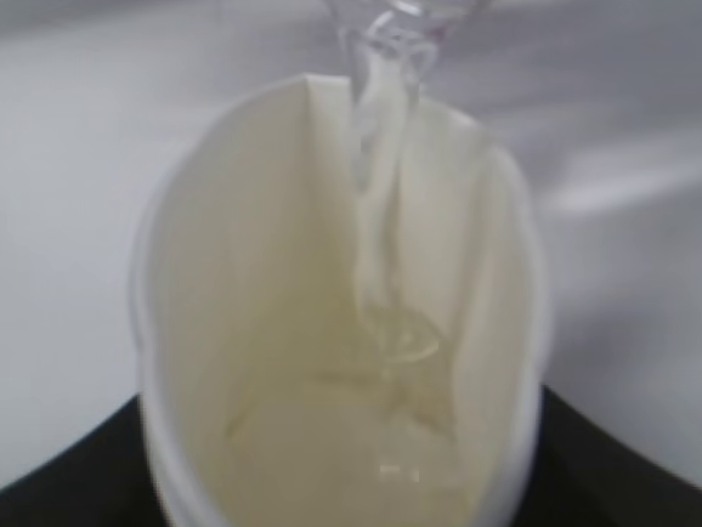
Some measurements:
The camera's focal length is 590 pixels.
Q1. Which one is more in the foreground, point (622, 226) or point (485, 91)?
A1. point (622, 226)

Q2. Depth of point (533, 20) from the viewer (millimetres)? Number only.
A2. 314

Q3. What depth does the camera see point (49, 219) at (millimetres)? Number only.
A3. 273

